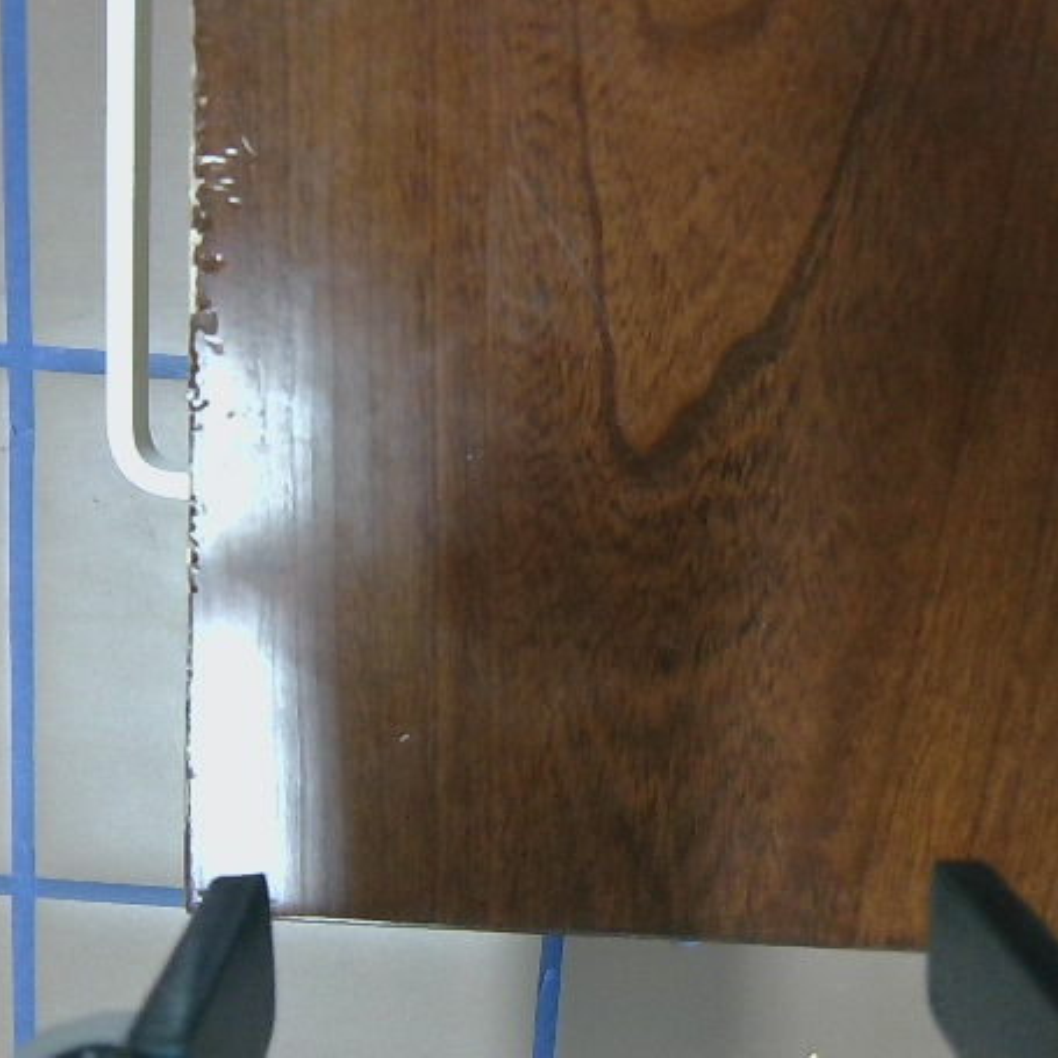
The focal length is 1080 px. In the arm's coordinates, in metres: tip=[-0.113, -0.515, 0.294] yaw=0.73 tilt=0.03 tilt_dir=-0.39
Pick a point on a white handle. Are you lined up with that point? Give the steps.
White handle: at (147, 470)
Going straight down, the gripper lands at: (559, 697)
Gap right in the image ≈ -0.110 m
Gap up in the image ≈ 0.048 m
Image right, in the arm's axes = (cos(yaw), sin(yaw)) = (cos(0.73), sin(0.73)) = (0.745, 0.667)
Image up, in the arm's axes = (-sin(yaw), cos(yaw)) = (-0.667, 0.745)
Move = gap right * image right + gap up * image up = -0.110 * (0.745, 0.667) + 0.048 * (-0.667, 0.745) = (-0.114, -0.038) m
Target = tip + move = (-0.113, -0.515) + (-0.114, -0.038) = (-0.227, -0.553) m
Distance to move = sqrt((-0.114)^2 + (-0.038)^2) = 0.120 m
Lined up (within 0.02 m)? 0.120 >= 0.02, so no
